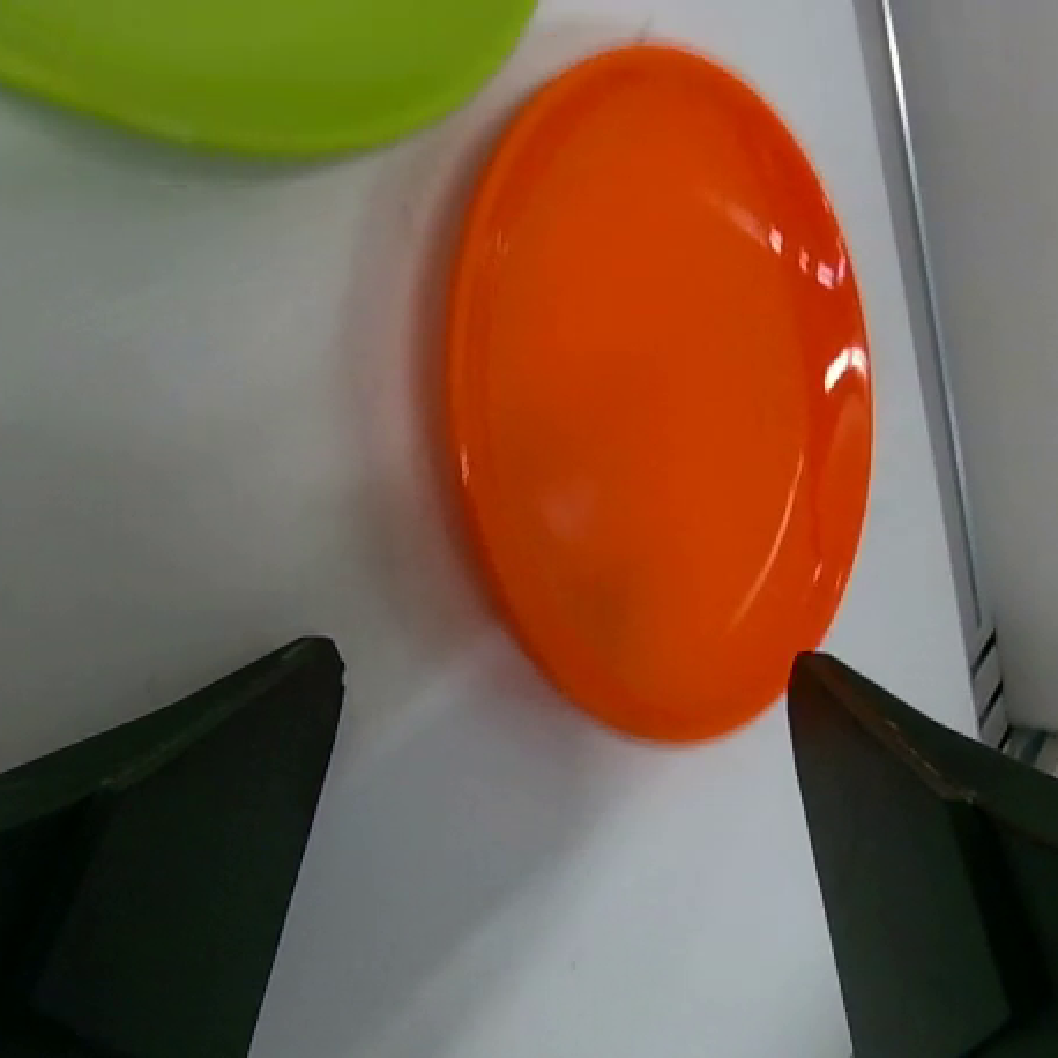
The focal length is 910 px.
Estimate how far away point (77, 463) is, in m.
0.123
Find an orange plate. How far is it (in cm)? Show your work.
Location: (652, 382)
Endpoints: (656, 45), (656, 740)
Size in pixels = 740 - 45 = 695 px
True size ≈ 14.3 cm
Depth = focal length × true size / size in pixels = 910 × 14.3 / 695 = 18.7 cm
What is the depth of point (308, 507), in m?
0.149
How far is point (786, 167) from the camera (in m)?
0.222
